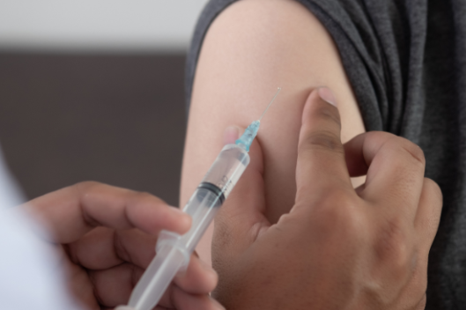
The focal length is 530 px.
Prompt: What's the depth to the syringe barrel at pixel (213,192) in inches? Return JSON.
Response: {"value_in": 10.7}

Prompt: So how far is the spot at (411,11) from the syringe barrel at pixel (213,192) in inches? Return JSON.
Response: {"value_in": 8.2}

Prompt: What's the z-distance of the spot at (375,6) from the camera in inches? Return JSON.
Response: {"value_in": 14.6}

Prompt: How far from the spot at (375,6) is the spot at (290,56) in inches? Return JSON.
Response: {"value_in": 3.4}

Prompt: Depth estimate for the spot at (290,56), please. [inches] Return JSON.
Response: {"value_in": 13.1}

